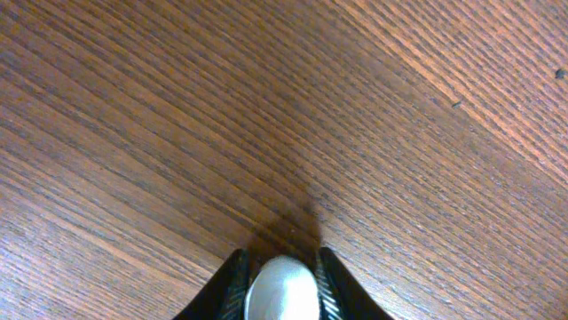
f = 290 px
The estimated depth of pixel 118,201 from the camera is 9.5cm.
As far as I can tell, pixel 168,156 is 9.5cm from the camera.
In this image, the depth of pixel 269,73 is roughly 9.5cm.
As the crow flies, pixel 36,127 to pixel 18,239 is 3.8cm.
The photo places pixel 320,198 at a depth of 9.9cm.
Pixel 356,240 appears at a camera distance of 10.2cm.
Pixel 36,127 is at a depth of 9.0cm.
